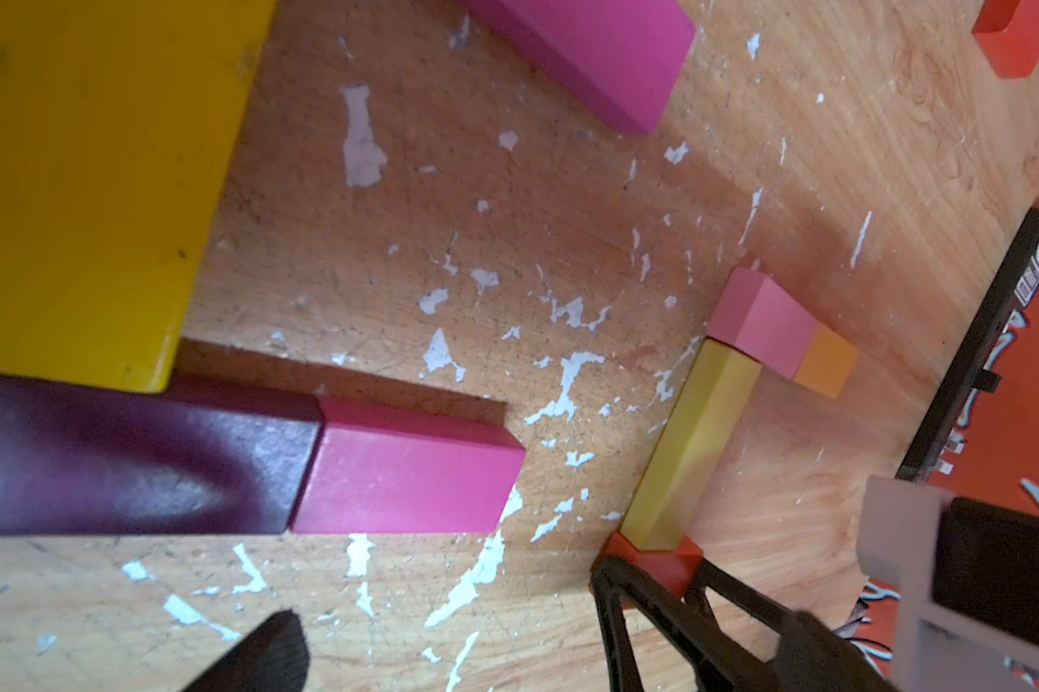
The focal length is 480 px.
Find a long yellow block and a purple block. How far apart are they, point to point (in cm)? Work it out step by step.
Long yellow block: at (711, 403), depth ≈ 19.8 cm
Purple block: at (24, 454), depth ≈ 8.0 cm
Difference in the image plane ≈ 15.6 cm
Depth difference = 19.8 − 8.0 = 11.8 cm
Straight-line distance = √(difference in the image plane² + depth difference²) = √(15.6² + 11.8²) = 19.6 cm
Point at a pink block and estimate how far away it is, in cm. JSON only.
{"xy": [581, 5], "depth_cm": 10.8}
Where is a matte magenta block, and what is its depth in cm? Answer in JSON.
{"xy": [758, 319], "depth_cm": 19.4}
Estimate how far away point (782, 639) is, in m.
0.093
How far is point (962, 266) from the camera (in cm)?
35.5
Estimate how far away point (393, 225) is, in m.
0.116
